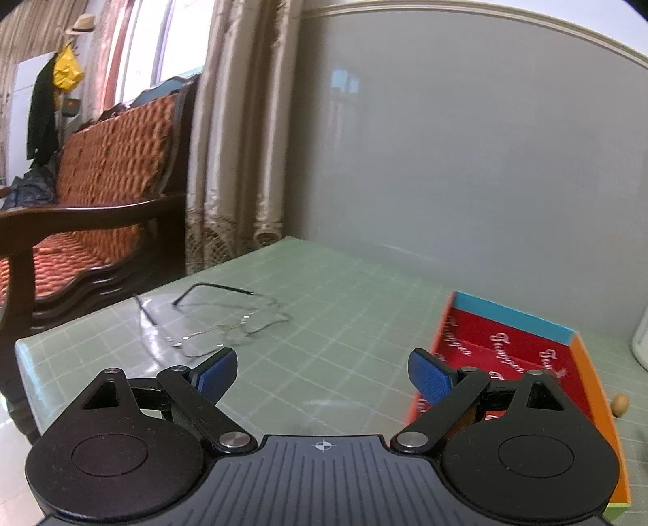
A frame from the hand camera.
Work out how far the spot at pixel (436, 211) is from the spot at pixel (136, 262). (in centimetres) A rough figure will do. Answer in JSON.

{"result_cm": 68}

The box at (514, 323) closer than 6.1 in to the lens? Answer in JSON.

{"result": false}

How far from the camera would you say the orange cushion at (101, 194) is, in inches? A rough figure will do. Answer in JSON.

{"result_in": 32}

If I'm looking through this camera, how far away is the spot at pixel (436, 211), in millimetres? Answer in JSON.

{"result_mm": 520}

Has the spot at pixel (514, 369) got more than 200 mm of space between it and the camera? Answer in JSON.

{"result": true}

